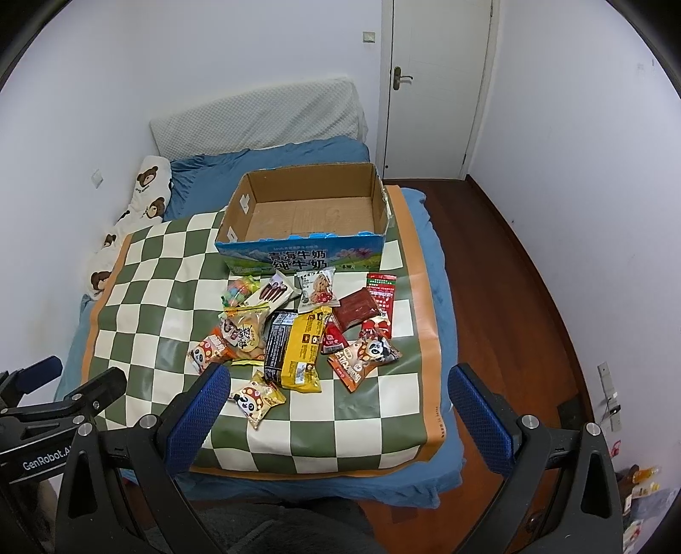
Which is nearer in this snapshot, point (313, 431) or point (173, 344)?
point (313, 431)

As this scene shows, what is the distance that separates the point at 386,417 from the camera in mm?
334

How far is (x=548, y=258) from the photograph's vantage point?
1.194m

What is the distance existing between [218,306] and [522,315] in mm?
1505

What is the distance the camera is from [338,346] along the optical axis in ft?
1.159

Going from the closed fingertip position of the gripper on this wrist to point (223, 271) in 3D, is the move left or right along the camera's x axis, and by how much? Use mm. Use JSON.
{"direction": "left", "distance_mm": 233}

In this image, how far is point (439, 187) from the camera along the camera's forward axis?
1.898 meters

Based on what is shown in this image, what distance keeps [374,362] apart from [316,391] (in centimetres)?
9.1

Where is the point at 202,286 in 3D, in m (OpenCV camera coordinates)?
(-0.273, -0.004, 0.483)

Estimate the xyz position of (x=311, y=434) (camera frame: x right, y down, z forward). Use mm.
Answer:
(-37, 204, 324)

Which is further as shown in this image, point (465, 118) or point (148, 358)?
point (465, 118)

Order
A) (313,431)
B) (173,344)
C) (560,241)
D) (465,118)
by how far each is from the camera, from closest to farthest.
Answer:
1. (313,431)
2. (173,344)
3. (560,241)
4. (465,118)

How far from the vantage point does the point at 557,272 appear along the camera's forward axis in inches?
44.59

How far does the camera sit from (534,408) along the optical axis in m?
0.934

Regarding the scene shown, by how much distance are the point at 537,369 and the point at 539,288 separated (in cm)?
54.9

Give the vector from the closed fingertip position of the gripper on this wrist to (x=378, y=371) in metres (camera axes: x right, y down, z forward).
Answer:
(0.056, 0.083, 0.232)

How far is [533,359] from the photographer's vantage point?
1.086 m

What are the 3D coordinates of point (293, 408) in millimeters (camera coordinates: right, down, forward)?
(-63, 169, 339)

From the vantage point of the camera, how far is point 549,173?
1.020 m

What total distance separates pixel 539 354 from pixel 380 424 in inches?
51.77

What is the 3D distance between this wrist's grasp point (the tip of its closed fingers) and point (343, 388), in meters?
0.245

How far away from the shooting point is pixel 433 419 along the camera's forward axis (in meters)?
0.332

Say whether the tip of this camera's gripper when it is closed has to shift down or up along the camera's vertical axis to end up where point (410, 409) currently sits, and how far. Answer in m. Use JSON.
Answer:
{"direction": "down", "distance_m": 0.137}

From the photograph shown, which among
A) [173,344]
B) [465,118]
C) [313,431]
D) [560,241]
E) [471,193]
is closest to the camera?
[313,431]

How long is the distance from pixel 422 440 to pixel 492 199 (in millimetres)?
1905

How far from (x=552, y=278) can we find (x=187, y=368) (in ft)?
5.735

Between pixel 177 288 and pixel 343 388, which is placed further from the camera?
pixel 177 288
